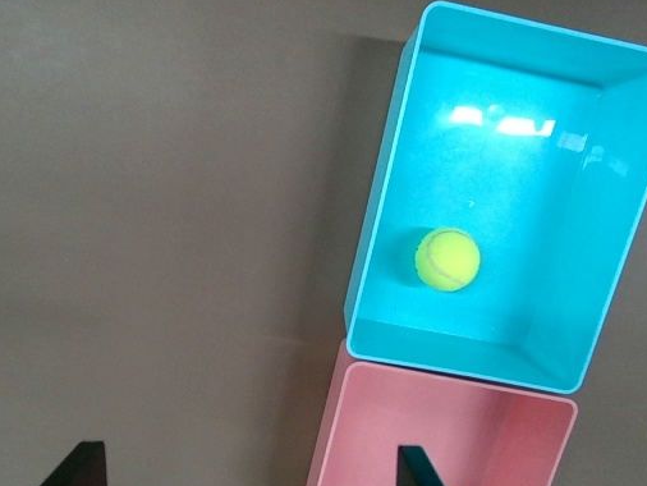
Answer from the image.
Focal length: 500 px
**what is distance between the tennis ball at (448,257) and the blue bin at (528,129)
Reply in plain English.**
About 17.4 cm, straight-line.

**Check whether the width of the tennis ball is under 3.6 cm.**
nope

